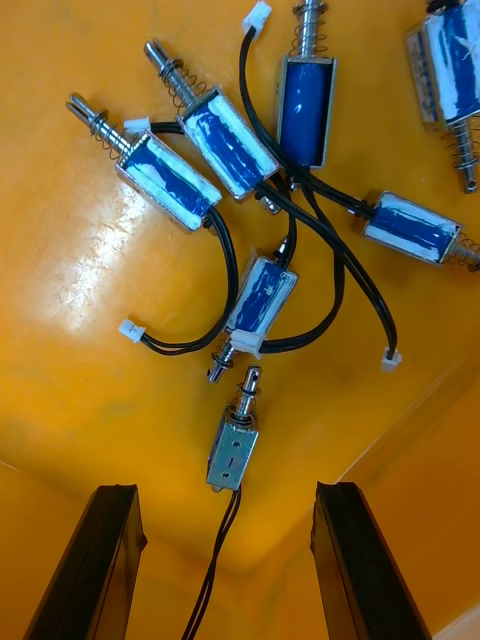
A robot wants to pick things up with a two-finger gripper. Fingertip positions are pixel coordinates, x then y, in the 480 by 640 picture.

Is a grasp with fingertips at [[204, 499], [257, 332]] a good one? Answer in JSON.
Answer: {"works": false, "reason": "blocked"}

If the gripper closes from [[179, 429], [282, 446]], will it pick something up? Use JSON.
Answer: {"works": true}

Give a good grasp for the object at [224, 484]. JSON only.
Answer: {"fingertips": [[193, 414], [278, 436]]}

